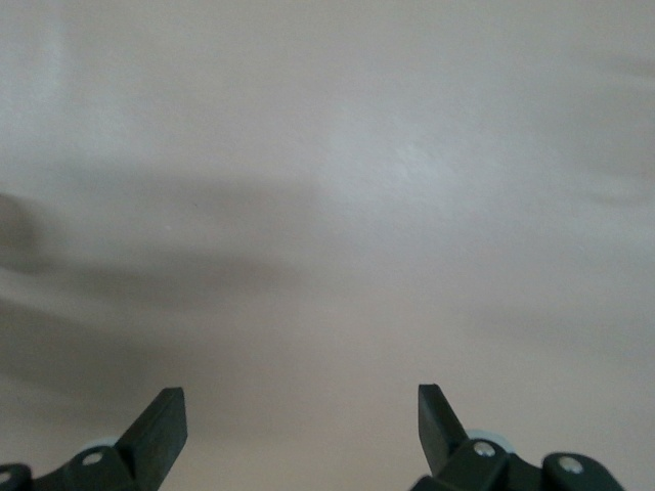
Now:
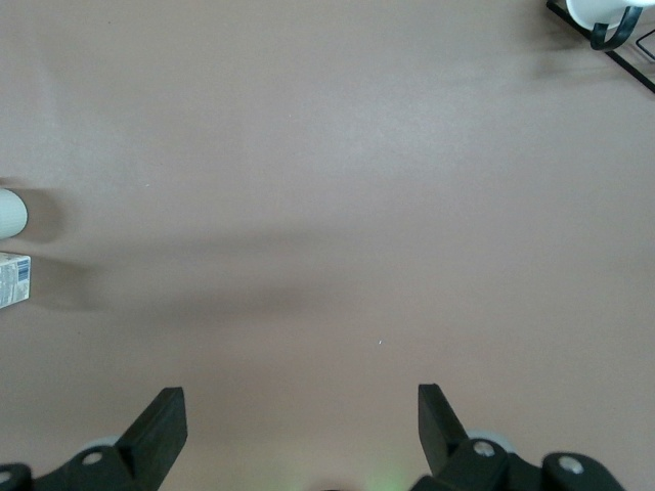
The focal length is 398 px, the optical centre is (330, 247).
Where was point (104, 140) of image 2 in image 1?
[118, 153]
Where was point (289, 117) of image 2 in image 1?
[380, 186]
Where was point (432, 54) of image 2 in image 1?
[581, 155]
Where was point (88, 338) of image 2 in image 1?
[26, 407]
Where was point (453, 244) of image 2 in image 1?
[537, 389]
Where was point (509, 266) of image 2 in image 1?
[593, 427]
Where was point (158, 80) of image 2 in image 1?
[216, 92]
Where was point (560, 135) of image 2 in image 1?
out of view
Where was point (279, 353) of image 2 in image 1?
[285, 475]
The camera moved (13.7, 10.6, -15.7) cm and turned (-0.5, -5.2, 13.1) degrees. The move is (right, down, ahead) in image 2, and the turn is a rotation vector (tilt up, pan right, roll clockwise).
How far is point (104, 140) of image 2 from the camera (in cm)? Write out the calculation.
Same point in image 1: (118, 153)
Lens distortion: small
Corrected for the turn = (118, 153) rotated by (0.5, 5.2, -13.1) degrees = (147, 198)
Shift in y = 198 - 140 = 58 px
Pixels from centre = 198 - 247 = -49 px
Depth = (focal length * move down - pixels from centre * move ahead) / shift = (398 * 10.6 - (-49) * (-15.7)) / 58 = (4218.8 - 769.3) / 58 = 3449.5 / 58 = 59.5 cm
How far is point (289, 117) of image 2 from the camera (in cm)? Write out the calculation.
Same point in image 1: (380, 186)
Lens distortion: small
Corrected for the turn = (380, 186) rotated by (0.5, 5.2, -13.1) degrees = (401, 168)
Shift in x = 401 - 289 = 112 px
Pixels from centre = 401 - 330 = 71 px
Depth = (focal length * move right - pixels from centre * move ahead) / shift = (398 * 13.7 - 71 * (-15.7)) / 112 = (5452.6 - (-1114.7)) / 112 = 6567.3 / 112 = 58.6 cm
